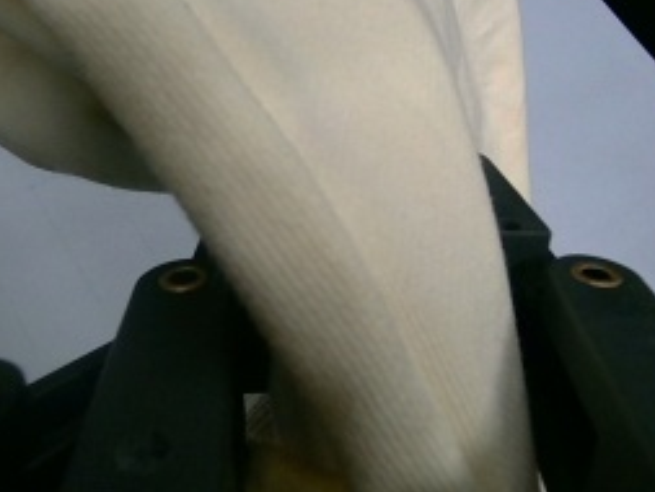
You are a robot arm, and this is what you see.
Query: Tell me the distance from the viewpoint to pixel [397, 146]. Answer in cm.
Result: The camera is 7.5cm from pixel [397, 146].
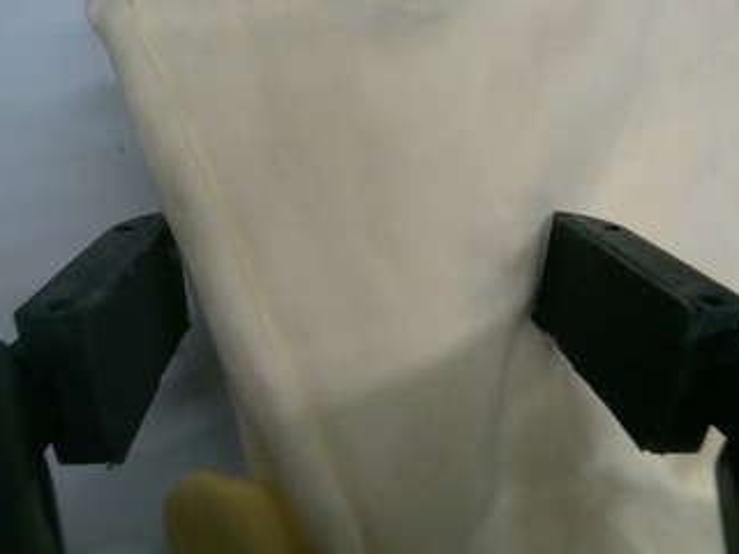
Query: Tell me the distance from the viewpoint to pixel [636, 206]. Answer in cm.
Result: The camera is 11.8cm from pixel [636, 206].
